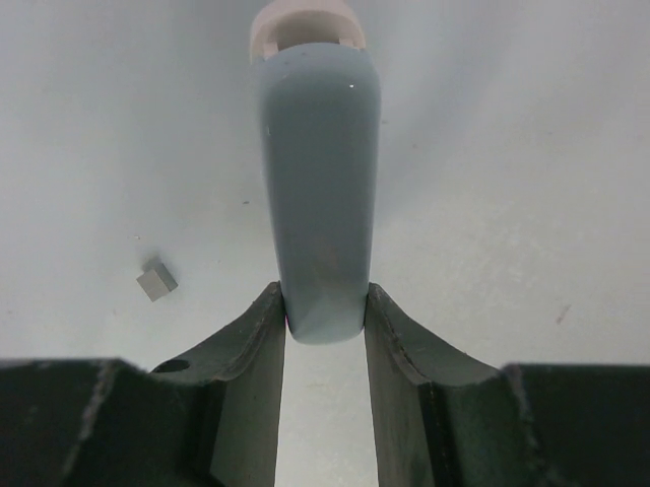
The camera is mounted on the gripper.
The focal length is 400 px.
Operator: how far apart the surface at <293, 376> and the stapler @ <317, 163>
Robot: 14.9 cm
Operator: Could you check which is nearer to the camera, the stapler @ <317, 163> or the surface at <12, 114>?
Robot: the stapler @ <317, 163>
Operator: The surface at <631, 206> and the surface at <107, 472>: which of them is farther from the lens?
Robot: the surface at <631, 206>
Operator: I'm trying to tell which is farther from the camera, the surface at <311, 444> or the surface at <308, 189>.
Robot: the surface at <311, 444>
Operator: the depth at the surface at <293, 376>?
Robot: 20.8 cm
Operator: How far back from the lens is the surface at <524, 99>?
Robot: 15.4 cm
